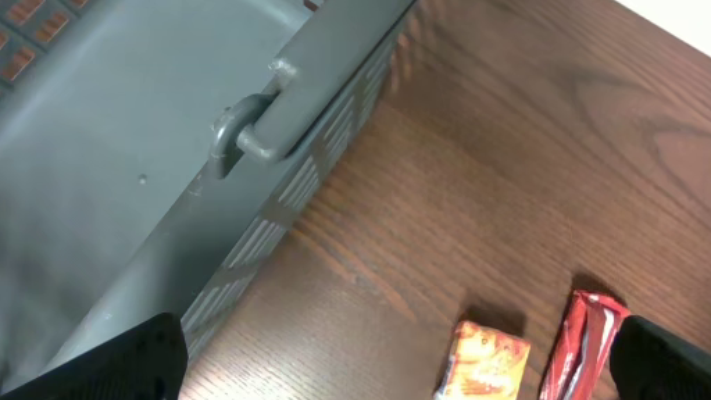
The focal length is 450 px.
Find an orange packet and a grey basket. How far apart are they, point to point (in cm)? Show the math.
Orange packet: at (477, 395), depth ~ 32.1 cm
Grey basket: at (161, 97), depth ~ 33.4 cm
Offset across the image ~ 31.7 cm
Depth offset = 33.4 - 32.1 = 1.3 cm
Distance = sqrt(offset across the image**2 + depth offset**2) = sqrt(31.7**2 + 1.3**2) = 31.7 cm
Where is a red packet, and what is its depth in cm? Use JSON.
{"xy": [596, 314], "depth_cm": 34.7}
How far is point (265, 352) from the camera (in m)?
0.349
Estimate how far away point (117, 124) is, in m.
0.327
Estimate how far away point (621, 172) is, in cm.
39.4
